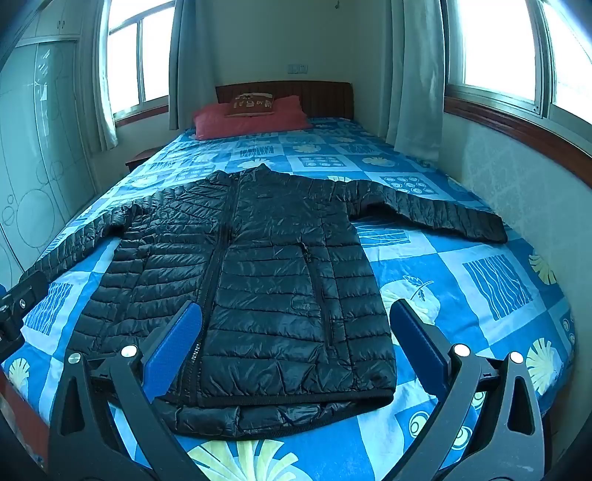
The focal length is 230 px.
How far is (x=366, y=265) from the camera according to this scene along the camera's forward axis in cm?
36.9

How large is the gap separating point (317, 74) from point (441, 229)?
178.0 centimetres

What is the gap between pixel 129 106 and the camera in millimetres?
1551

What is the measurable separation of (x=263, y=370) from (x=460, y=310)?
0.311 meters

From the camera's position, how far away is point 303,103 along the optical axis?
164.8 centimetres

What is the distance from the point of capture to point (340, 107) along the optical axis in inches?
66.36

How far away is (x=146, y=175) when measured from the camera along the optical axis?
840 mm

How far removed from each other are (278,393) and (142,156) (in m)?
2.063

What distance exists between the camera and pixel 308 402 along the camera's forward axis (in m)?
0.188

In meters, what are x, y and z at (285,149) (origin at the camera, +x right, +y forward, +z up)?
(-0.049, 0.990, 0.411)

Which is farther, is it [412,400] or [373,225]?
[373,225]

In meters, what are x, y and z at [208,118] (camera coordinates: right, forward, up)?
(-0.629, 1.386, 0.863)

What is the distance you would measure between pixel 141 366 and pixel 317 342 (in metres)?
0.230

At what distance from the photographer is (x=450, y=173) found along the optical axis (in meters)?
0.726

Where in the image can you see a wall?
(518, 178)

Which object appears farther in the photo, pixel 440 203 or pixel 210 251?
pixel 440 203

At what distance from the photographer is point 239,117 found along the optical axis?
1.375 m

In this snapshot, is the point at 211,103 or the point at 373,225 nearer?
the point at 373,225
